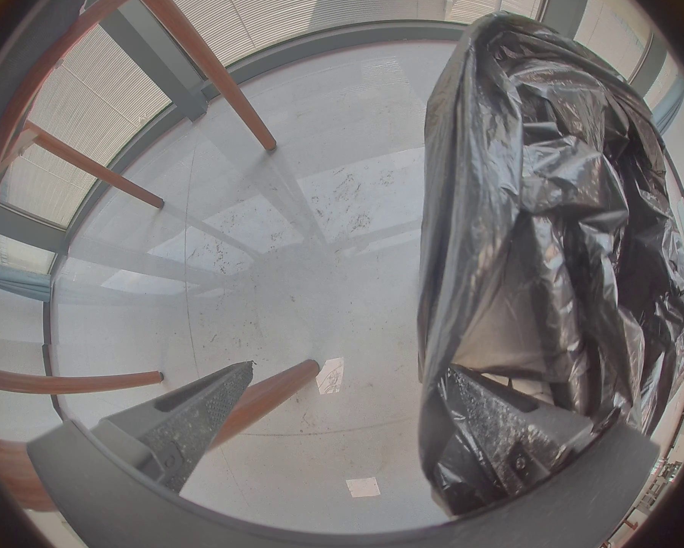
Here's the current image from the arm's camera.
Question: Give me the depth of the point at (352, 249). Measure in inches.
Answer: Depth: 12.7 in.

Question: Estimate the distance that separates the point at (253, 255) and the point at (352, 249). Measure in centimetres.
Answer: ~18.4 cm

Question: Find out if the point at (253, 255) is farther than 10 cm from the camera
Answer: Yes

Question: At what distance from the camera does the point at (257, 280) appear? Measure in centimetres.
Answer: Close to 33.9 cm.

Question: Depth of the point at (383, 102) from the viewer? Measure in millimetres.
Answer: 371 mm from the camera.

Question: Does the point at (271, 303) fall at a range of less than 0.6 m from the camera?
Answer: Yes

